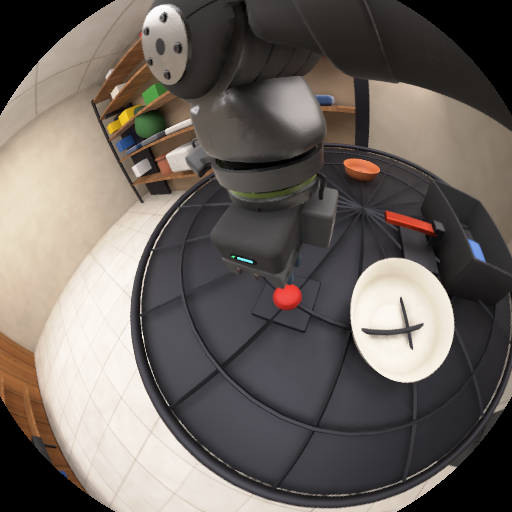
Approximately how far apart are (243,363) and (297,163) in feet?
0.928

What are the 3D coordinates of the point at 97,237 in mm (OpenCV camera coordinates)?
(-3190, -372, 2513)

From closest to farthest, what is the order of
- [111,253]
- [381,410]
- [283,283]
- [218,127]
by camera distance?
[218,127]
[283,283]
[381,410]
[111,253]

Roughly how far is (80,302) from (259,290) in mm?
2882

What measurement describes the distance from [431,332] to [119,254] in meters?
2.921

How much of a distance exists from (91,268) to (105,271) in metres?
0.617

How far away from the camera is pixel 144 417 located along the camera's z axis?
2.294 feet

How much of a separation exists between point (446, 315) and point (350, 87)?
1674 millimetres

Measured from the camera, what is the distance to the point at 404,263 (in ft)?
0.750

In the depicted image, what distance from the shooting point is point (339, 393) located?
0.609 ft

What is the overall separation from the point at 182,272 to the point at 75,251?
12.162 ft

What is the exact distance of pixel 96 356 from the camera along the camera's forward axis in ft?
3.407

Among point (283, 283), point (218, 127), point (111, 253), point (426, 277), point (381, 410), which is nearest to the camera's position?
point (218, 127)

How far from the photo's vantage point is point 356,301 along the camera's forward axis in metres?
0.238

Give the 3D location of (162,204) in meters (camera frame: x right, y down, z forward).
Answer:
(-1.609, -0.886, 2.648)

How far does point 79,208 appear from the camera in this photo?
79.14 inches

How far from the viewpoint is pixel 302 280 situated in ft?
1.027

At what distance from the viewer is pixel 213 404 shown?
0.207m

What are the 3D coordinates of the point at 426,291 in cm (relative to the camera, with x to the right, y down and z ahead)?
(30.5, 6.4, 20.5)

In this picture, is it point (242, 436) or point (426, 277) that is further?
point (426, 277)

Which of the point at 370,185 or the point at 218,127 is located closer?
the point at 218,127

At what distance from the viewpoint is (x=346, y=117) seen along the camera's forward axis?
3.430 ft

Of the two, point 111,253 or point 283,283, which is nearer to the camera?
point 283,283
